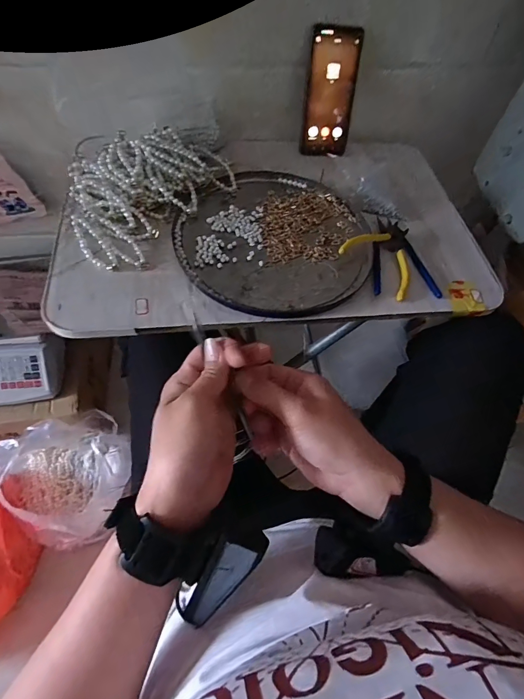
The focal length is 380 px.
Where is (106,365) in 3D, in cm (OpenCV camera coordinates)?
(-35.6, 3.6, 86.2)

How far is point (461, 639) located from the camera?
16.1cm

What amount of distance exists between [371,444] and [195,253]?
32.9 cm

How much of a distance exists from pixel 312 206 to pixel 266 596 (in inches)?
19.22

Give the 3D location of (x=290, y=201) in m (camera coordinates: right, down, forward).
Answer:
(0.042, -0.219, 0.558)

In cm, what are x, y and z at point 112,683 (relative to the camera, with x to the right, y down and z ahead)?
(-9.0, 20.2, 22.7)

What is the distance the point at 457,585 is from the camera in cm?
26.7

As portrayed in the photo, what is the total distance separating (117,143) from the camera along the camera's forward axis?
0.522 meters

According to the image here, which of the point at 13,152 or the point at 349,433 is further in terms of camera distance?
the point at 13,152

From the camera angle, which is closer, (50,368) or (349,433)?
(349,433)

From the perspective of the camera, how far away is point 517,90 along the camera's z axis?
0.590 metres

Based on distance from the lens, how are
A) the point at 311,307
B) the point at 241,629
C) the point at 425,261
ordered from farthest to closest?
the point at 425,261 > the point at 311,307 > the point at 241,629

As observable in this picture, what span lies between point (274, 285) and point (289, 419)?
0.243m

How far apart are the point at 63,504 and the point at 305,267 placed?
657 millimetres

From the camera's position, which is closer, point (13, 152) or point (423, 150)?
point (13, 152)

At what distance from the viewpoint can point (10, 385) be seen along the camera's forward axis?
71.9cm

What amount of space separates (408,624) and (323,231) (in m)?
0.465

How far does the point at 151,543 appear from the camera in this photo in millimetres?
227

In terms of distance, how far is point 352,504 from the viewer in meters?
0.276

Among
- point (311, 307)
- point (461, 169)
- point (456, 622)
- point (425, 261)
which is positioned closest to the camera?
point (456, 622)

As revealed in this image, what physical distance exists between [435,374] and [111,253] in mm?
499

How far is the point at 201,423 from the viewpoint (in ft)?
0.807

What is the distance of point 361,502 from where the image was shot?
269mm
